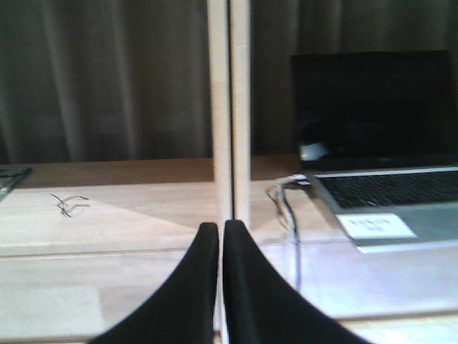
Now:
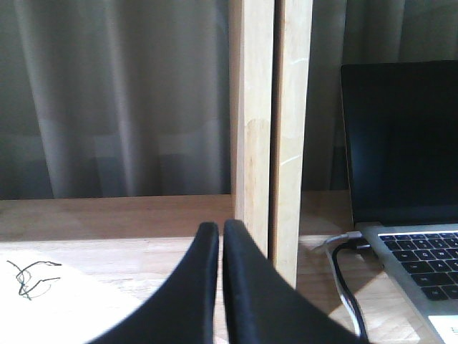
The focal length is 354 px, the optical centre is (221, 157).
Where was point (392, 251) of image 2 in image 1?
[322, 184]
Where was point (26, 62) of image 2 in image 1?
[49, 55]
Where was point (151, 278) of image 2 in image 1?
[154, 204]
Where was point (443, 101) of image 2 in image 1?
[366, 81]
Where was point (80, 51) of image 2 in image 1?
[92, 46]
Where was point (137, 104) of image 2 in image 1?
[138, 88]
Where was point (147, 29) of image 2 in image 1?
[145, 28]
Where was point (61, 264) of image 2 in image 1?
[87, 198]
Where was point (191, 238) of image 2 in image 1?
[181, 183]
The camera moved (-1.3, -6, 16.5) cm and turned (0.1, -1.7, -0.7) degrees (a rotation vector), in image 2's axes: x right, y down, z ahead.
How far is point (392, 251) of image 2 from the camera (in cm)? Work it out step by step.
Match in image 1: (322, 184)
Lens distortion: small
Without the rotation = (322, 184) rotated by (-0.1, 1.7, 0.7) degrees = (333, 186)
Parallax in y = 186 - 251 = -65 px
Pixels from centre = 186 - 157 = 29 px
Depth = (focal length * move down - pixels from centre * move ahead) / parallax = (354 * (-6) - 29 * 16.5) / (-65) = (-2124 - 478.5) / (-65) = -2602.5 / (-65) = 40.0 cm
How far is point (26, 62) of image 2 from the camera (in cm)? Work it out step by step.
Match in image 1: (49, 55)
Lens distortion: small
Without the rotation = (49, 55) rotated by (-0.1, 1.7, 0.7) degrees = (63, 55)
Parallax in x = 63 - 26 = 37 px
Pixels from centre = 63 - 221 = -158 px
Depth = (focal length * move right - pixels from centre * move ahead) / parallax = (354 * (-1.3) - (-158) * 16.5) / 37 = (-460.2 - (-2607)) / 37 = 2146.8 / 37 = 58.0 cm
